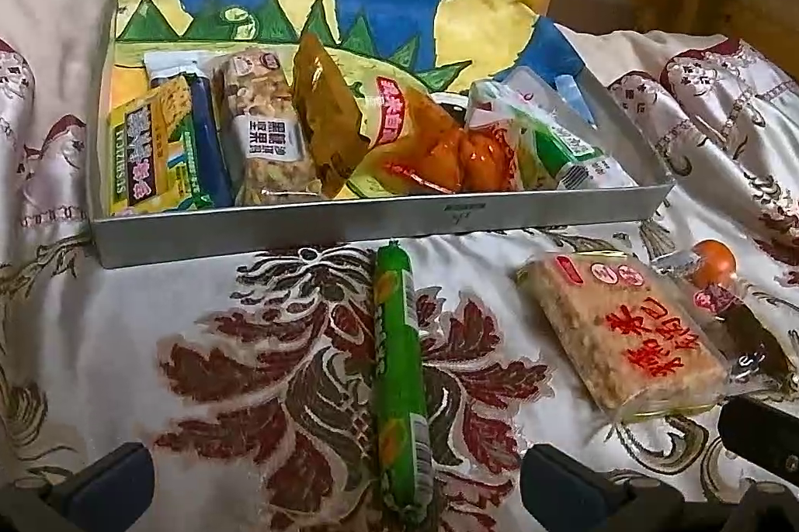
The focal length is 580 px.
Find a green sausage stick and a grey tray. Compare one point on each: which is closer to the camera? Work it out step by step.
Green sausage stick: pixel (397, 376), depth ≈ 21.8 cm
Grey tray: pixel (381, 228), depth ≈ 28.8 cm
Compare the depths: 21.8 < 28.8
Closer: green sausage stick
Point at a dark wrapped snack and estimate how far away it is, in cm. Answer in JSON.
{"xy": [750, 340], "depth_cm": 23.9}
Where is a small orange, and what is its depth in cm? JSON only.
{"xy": [713, 261], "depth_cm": 29.4}
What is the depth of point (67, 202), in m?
0.27
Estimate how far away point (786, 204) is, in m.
0.34
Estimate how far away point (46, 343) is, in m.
0.21
